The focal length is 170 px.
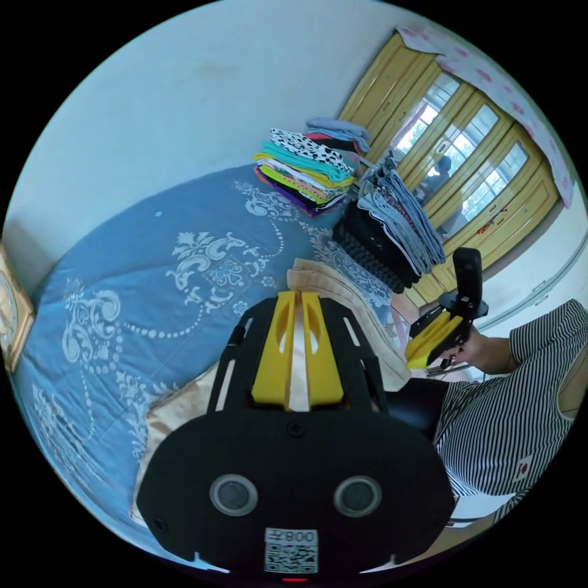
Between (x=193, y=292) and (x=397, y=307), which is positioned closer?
(x=193, y=292)

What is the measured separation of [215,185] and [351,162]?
1099 mm

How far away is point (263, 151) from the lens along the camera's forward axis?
0.764m

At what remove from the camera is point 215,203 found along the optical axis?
75.0 cm

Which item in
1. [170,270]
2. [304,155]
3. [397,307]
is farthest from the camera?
[397,307]

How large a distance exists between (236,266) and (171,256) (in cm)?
26.3

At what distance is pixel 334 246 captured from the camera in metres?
0.923

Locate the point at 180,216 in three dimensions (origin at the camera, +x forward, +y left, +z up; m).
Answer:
(0.635, 0.530, 0.380)

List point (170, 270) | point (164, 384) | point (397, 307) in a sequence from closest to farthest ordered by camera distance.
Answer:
point (164, 384) < point (170, 270) < point (397, 307)

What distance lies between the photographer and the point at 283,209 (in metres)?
0.913

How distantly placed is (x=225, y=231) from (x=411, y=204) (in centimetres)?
84.8

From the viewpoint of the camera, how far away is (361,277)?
893 mm

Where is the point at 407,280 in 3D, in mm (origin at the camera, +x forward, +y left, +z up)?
(882, -645, 110)

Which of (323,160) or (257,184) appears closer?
(323,160)

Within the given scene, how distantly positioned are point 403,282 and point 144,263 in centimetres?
126.2

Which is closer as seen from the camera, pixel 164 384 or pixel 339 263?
pixel 164 384

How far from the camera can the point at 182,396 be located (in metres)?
0.368

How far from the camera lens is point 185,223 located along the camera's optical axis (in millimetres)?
633

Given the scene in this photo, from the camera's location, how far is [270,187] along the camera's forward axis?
973 mm

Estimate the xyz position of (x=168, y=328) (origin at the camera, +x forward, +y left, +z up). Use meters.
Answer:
(0.455, 0.405, -0.093)

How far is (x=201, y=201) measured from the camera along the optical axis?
2.358ft

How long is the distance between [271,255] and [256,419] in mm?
733

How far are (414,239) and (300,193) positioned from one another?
0.676 m
